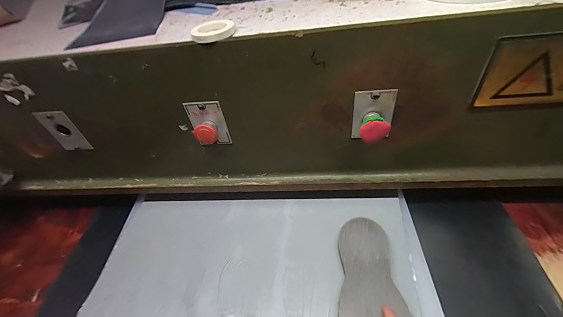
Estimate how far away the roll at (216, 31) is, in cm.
37.7
